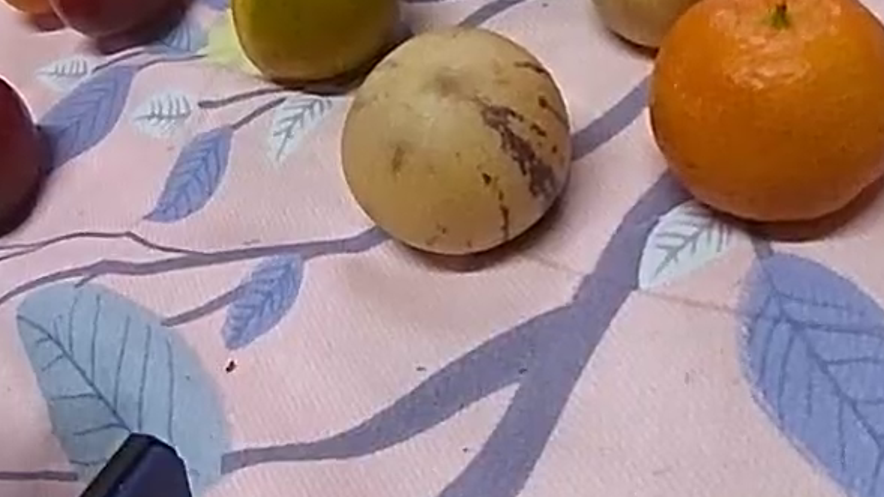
The estimated depth of the tan round fruit @ (x=458, y=134) from the camera is 149 millimeters.
The tan round fruit @ (x=458, y=134) has a width of 39 millimeters.
